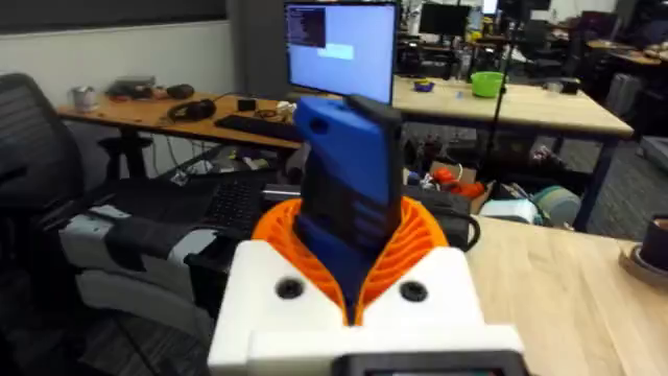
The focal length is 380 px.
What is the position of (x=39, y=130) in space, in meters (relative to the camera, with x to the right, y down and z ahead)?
(-1.195, -0.208, 1.521)

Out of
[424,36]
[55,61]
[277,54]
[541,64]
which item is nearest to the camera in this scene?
[55,61]

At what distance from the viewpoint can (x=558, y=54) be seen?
17.863 feet

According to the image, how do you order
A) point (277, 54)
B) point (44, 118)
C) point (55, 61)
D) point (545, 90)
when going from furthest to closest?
1. point (277, 54)
2. point (545, 90)
3. point (55, 61)
4. point (44, 118)

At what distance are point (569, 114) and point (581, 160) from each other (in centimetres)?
160.5

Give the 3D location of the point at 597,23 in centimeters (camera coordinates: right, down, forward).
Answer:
(361.3, -221.3, 530.7)

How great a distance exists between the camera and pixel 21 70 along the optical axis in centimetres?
172.1

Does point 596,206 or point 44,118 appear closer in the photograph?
point 44,118

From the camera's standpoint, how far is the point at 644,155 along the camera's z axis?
354.4 centimetres

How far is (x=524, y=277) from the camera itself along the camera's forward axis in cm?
68.0

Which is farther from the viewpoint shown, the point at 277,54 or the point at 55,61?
the point at 277,54

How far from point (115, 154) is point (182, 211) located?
1.20m

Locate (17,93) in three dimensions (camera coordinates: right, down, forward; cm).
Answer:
(-124.7, -34.4, 147.8)

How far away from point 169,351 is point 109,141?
979 millimetres

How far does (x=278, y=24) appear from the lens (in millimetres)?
2889

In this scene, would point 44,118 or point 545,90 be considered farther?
point 545,90

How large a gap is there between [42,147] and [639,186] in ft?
12.53

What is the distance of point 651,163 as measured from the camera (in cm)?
340.0

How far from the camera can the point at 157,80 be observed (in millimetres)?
2426

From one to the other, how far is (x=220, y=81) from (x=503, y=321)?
113.45 inches

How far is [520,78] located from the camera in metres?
5.17

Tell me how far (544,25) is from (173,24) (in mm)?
4962

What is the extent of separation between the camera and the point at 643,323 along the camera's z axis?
0.59m
